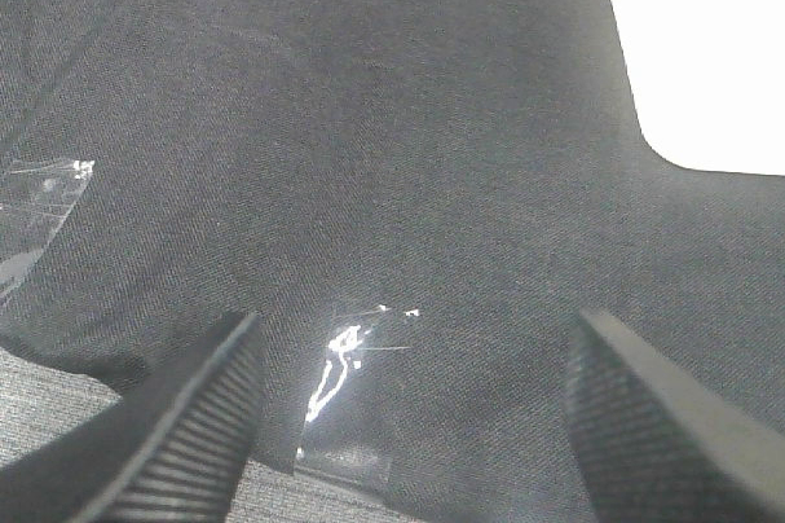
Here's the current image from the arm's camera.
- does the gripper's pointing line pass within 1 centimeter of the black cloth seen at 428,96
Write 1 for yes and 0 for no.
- 0
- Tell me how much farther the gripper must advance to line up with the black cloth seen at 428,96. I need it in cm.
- 33.7 centimeters
